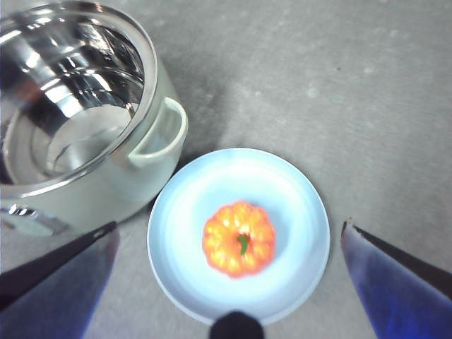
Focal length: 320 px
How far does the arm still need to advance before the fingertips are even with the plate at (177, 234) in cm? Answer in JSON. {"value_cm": 20.5}
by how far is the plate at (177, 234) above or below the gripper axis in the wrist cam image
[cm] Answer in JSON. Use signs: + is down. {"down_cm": 13.5}
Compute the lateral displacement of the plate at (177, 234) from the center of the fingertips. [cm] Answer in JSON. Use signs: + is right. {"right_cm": -6.3}
